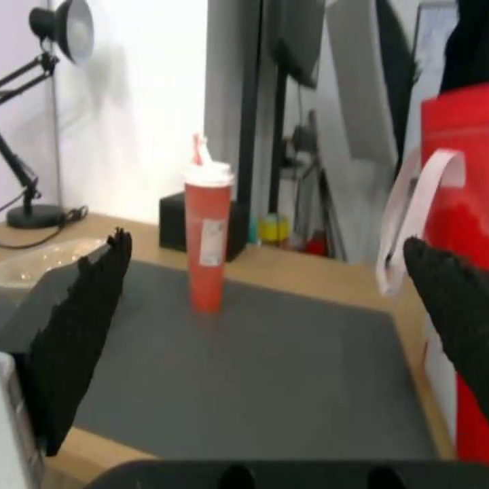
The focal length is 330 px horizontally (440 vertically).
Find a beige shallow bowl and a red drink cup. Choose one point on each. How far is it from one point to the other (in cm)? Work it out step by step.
Beige shallow bowl: pixel (28, 265), depth ≈ 53.1 cm
Red drink cup: pixel (210, 182), depth ≈ 51.1 cm
Offset across the image ≈ 31.2 cm
Depth offset = 53.1 − 51.1 = 2.0 cm
Straight-line distance = √(offset across the image² + depth offset²) = √(31.2² + 2.0²) = 31.3 cm
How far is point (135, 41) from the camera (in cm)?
96.1
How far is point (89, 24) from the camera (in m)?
0.868
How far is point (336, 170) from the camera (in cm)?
302.2
